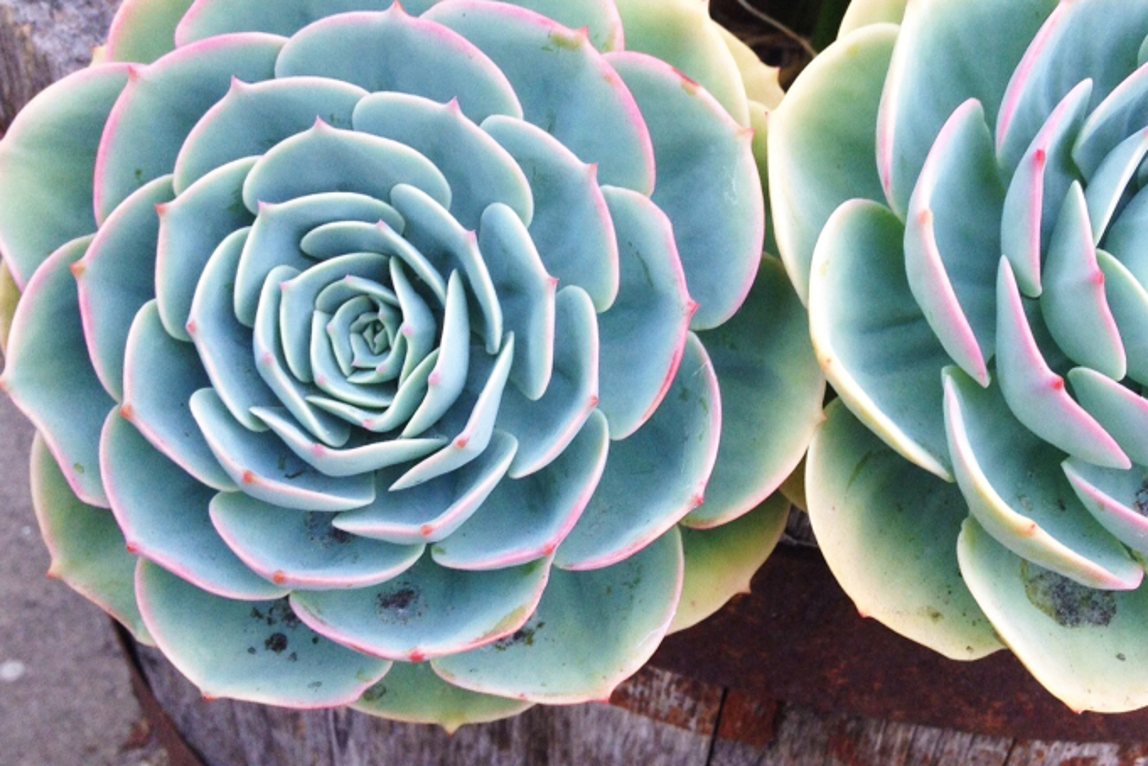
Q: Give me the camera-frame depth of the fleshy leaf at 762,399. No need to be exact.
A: The distance from the camera to the fleshy leaf at 762,399 is 41 cm.
